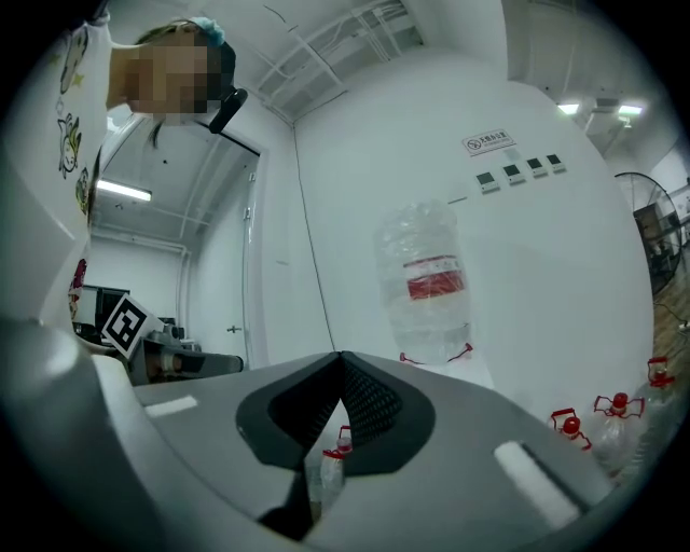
In three-dimensional space, how far apart are the point at column 217, row 185 and the bottle at column 426, row 280?
A: 5810mm
B: 9903mm
C: 3409mm

C

Find the depth of the point at column 221, row 291.
A: 3433mm
B: 1777mm

B

Quick one: depth of the bottle at column 426, row 280?
A: 224mm
B: 384mm

B

What's the extra depth of the point at column 267, row 234 beyond the point at column 337, row 357?
A: 1681mm
B: 454mm
C: 236mm
D: 874mm

D

is the camera less than 300mm away from the point at column 383, row 234
A: Yes
B: No

B

